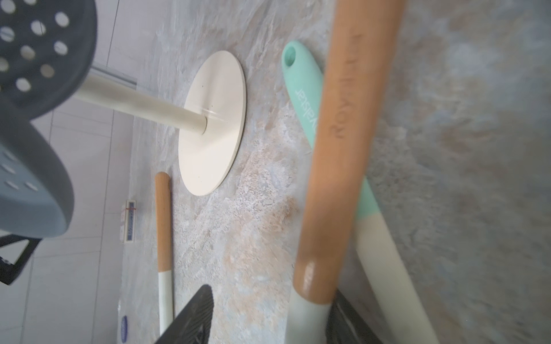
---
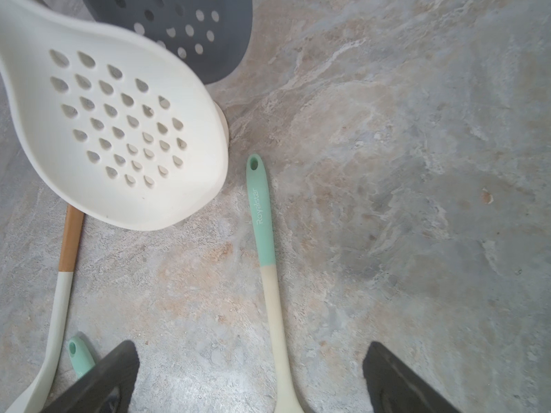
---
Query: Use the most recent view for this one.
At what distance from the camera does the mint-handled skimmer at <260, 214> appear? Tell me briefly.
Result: Estimated at 223 millimeters.
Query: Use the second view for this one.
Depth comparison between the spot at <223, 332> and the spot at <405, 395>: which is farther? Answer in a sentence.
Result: I think the spot at <223, 332>.
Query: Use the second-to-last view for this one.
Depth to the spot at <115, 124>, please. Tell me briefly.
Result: Close to 596 millimeters.
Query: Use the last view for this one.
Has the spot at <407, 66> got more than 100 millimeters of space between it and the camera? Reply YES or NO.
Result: YES
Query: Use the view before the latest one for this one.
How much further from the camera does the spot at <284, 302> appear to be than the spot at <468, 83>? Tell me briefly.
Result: Estimated 51 millimeters.
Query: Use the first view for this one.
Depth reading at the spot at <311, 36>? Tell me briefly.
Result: Maybe 120 millimeters.
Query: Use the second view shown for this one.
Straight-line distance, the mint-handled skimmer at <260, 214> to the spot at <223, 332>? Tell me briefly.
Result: Around 112 millimeters, point to point.
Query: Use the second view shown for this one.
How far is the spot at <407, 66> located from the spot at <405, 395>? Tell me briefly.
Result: Straight line: 263 millimeters.
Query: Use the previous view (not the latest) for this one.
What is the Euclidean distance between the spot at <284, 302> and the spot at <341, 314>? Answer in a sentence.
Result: It's about 56 millimeters.
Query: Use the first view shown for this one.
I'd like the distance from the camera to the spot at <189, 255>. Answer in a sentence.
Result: It's roughly 223 millimeters from the lens.
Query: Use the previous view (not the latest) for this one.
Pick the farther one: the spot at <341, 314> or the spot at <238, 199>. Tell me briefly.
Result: The spot at <238, 199>, by depth.
